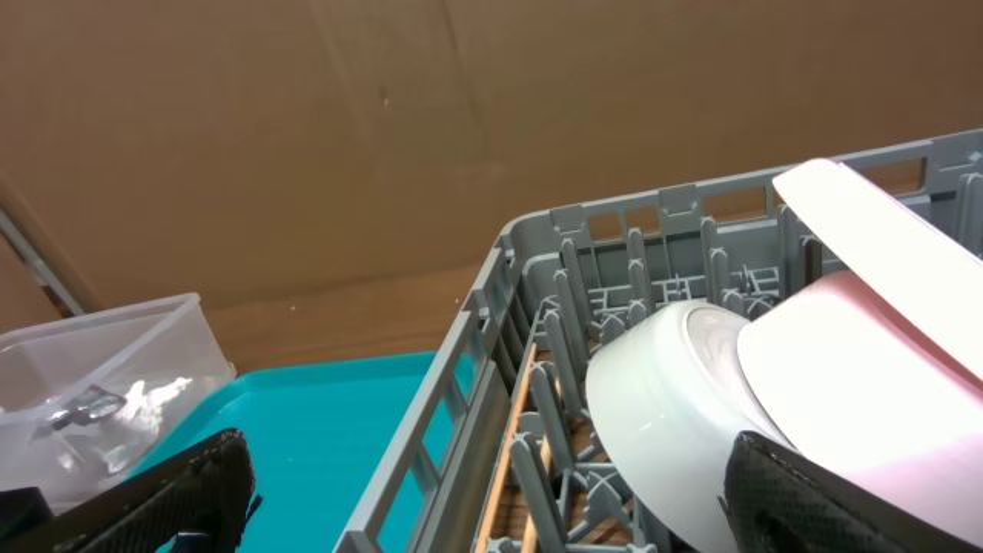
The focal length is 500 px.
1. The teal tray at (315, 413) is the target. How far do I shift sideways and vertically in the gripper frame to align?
Move 0.158m left and 0.231m down.
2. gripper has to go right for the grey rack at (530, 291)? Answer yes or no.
Yes.
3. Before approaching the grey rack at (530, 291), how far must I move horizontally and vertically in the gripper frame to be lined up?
Move the gripper 0.037m right and 0.130m down.
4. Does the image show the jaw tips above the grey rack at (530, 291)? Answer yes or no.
No.
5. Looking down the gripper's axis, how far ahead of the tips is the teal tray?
Still 0.284m.
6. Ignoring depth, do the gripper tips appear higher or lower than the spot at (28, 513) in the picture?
The gripper tips are higher in the picture.
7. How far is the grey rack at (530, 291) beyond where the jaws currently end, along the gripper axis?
Still 0.334m.
